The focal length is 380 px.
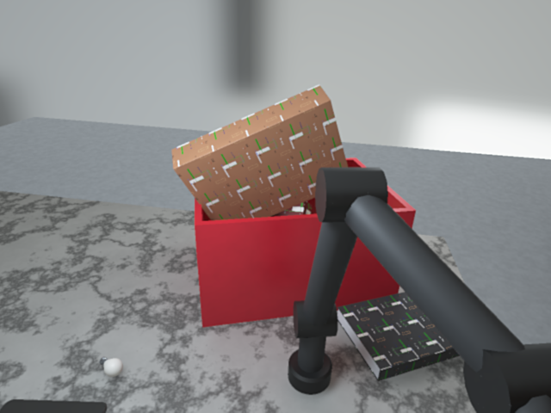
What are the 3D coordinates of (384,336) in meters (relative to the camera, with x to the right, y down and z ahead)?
(0.195, 0.232, 0.663)

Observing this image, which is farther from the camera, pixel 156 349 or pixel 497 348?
pixel 156 349

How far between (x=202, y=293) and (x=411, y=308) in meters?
0.403

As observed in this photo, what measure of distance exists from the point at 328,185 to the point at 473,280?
2450mm

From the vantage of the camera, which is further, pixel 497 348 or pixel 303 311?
pixel 303 311

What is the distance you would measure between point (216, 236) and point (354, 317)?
0.996 feet

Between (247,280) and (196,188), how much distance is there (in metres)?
0.189

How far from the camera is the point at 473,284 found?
2359 mm

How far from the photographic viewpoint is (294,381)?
0.586m

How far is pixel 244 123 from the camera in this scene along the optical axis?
63.8 centimetres

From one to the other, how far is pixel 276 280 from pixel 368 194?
39.5cm

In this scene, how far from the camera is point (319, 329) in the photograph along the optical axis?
1.761 feet

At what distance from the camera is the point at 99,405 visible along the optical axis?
1.839 ft

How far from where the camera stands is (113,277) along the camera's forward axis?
846 mm

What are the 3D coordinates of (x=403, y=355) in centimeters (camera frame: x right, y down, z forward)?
(21.6, 25.2, 62.5)

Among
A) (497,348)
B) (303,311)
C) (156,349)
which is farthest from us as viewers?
(156,349)

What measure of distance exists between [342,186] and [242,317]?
0.462 meters

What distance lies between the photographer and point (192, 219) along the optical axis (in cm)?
109.4

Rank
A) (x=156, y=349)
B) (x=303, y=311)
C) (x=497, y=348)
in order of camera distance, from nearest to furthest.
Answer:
(x=497, y=348) → (x=303, y=311) → (x=156, y=349)

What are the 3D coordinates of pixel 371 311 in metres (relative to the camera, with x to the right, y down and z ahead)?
(0.187, 0.203, 0.723)

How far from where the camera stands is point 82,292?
798 millimetres

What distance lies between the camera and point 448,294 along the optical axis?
11.32 inches
